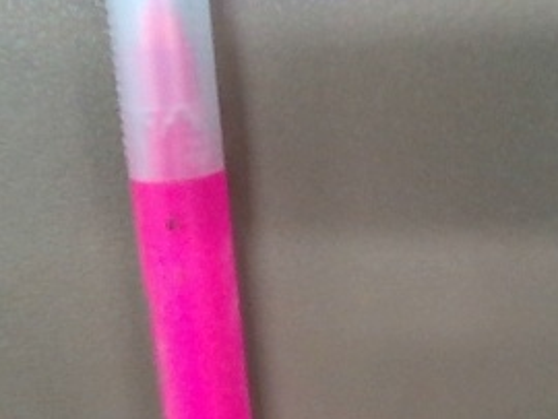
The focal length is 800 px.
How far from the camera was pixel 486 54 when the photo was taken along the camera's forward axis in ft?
0.408

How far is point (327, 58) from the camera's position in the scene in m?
0.127

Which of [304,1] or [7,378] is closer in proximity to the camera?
[304,1]

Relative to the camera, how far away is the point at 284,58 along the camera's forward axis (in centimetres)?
12.8

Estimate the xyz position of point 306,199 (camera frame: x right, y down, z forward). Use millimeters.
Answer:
(5, -1, 133)

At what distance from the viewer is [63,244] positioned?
5.49 inches

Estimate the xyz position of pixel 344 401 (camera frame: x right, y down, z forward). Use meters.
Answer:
(0.012, 0.034, 0.140)

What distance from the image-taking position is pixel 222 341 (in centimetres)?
12.9

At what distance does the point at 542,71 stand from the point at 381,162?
0.028 meters

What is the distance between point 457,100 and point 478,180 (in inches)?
0.52

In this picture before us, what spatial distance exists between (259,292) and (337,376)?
0.068ft

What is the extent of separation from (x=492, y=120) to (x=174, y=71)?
0.049m

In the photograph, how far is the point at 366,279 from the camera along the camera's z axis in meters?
0.135

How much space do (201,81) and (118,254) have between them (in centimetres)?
3.5

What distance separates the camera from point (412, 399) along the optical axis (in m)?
0.139

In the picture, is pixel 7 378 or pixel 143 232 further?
pixel 7 378

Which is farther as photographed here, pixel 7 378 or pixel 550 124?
pixel 7 378

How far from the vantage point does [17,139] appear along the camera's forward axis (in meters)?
0.136

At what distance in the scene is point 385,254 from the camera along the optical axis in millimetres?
133

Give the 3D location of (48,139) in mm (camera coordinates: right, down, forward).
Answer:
(-38, -11, 136)

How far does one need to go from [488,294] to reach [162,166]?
0.189 ft
